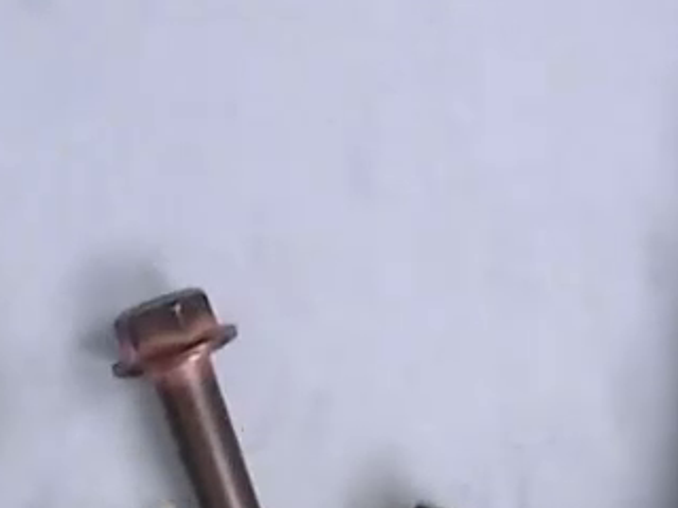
So how far away from us is the copper-coloured hex-flange bolt near 191,418 in this picture? Answer: 0.129 meters
Is the point at 363,92 less than 0.3 meters out from the lens? Yes or no? Answer: yes
The point at 551,221 or the point at 47,327: which one is nearer the camera? Answer: the point at 47,327
From the camera, how far is the point at 212,53? Answer: 0.131 meters
For the point at 429,405 and the point at 60,293, how much farther from the camera is the first? Answer: 0.021 meters
how far away is the point at 465,130 from the camera in this shot Answer: 0.144 meters
